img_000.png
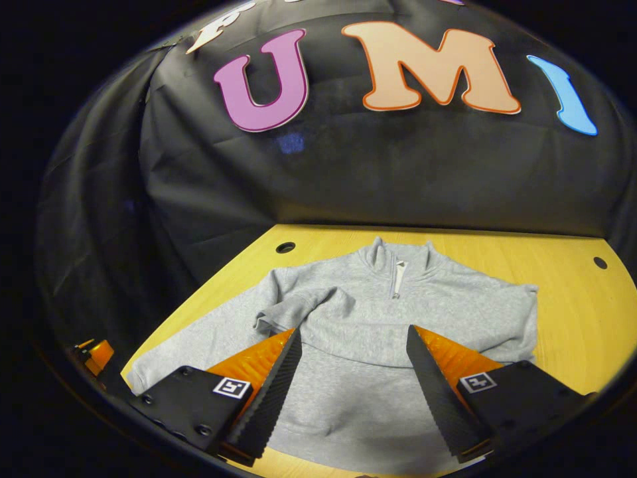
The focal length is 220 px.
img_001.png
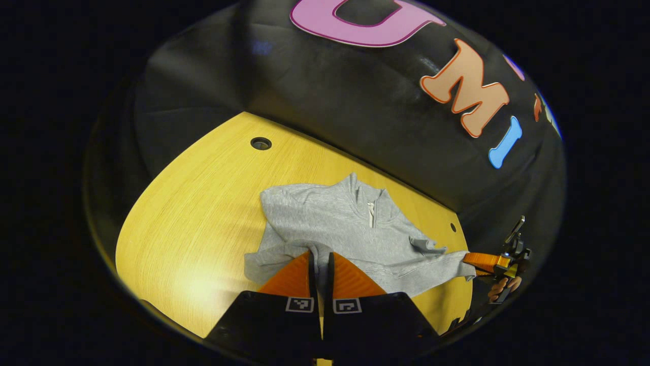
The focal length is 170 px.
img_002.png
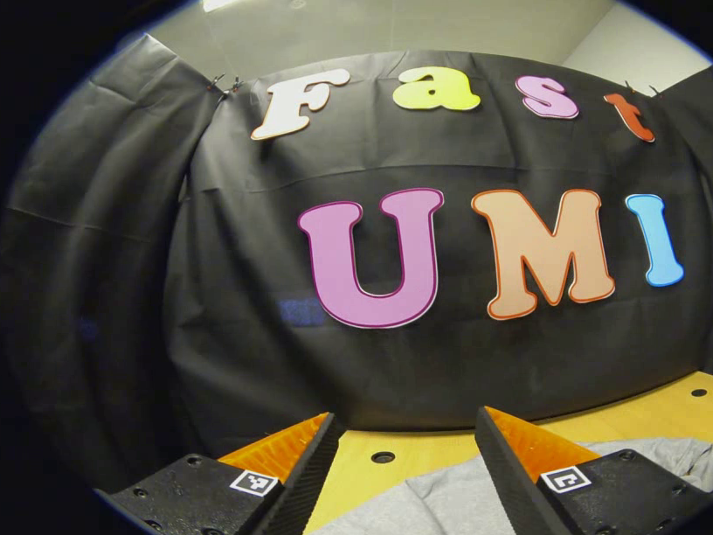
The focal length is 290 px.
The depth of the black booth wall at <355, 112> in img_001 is 0.348 metres.
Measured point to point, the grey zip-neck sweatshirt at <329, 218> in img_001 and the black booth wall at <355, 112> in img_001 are 0.280 metres apart.
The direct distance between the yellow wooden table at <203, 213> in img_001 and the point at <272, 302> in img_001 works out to 0.218 metres.
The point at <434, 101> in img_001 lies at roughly 0.282 metres from the camera.
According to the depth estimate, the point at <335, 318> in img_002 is 0.591 metres from the camera.
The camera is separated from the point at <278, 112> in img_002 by 0.733 metres.
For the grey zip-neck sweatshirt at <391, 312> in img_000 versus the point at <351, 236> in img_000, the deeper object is the point at <351, 236> in img_000.
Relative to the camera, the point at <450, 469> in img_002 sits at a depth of 0.353 metres.
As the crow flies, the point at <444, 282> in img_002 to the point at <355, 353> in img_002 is 0.259 metres.
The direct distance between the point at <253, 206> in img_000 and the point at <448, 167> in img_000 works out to 0.543 metres.
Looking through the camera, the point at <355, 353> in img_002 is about 0.583 metres away.
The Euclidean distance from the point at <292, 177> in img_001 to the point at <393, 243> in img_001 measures 0.276 metres.
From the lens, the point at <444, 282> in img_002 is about 0.548 metres away.
